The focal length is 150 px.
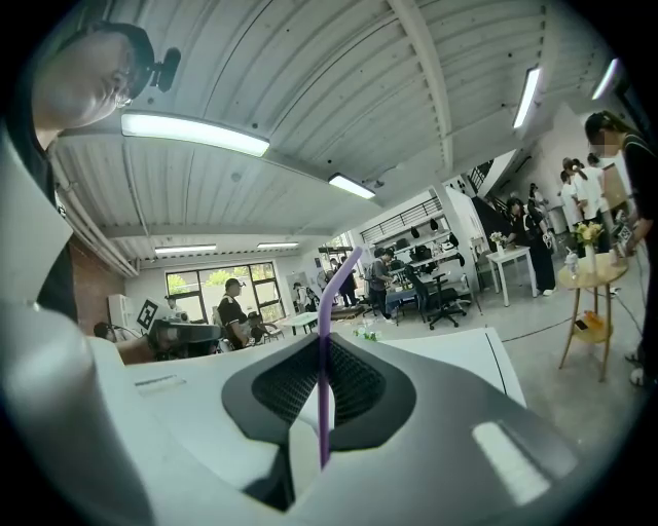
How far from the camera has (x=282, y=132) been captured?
1.357m

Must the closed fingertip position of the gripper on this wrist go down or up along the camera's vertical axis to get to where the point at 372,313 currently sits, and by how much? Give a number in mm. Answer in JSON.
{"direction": "down", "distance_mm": 1347}

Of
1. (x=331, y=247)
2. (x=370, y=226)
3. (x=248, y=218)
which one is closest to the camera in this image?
(x=248, y=218)

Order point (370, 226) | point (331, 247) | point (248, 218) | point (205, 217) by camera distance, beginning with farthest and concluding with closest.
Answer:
point (370, 226) → point (331, 247) → point (248, 218) → point (205, 217)

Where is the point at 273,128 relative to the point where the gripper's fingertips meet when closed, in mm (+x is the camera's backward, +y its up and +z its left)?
(-1178, 1419, 545)

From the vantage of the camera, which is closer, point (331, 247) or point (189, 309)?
point (189, 309)

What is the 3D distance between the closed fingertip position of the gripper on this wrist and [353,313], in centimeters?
449.2

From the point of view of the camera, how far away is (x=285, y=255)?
5.368m

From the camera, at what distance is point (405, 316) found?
116.07 inches

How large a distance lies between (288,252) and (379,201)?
339.5cm

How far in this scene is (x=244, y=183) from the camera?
1944 mm

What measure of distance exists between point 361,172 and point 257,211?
2.043 metres

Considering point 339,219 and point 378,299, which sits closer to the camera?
point 378,299

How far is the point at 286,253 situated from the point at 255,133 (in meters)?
4.303

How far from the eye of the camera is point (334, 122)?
140.5cm

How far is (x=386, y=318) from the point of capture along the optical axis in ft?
10.163

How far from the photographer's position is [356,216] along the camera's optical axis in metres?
4.459

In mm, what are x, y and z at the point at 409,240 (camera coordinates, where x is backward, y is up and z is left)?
(-3543, 489, -2003)

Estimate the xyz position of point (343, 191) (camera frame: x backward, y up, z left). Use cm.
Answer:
(-301.6, 141.1, -33.3)

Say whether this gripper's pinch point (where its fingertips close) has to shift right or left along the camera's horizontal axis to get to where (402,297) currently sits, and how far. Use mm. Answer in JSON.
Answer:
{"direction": "right", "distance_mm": 1368}

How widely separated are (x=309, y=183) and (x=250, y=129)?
53.00 inches

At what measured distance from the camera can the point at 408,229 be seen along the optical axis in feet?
10.703

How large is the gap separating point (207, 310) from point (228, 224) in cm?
304.1

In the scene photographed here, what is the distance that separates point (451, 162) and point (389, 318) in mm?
3433

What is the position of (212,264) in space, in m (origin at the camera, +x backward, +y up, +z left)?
(-4.264, -0.114, 3.610)

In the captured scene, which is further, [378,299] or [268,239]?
[268,239]

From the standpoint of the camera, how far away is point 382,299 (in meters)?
3.064
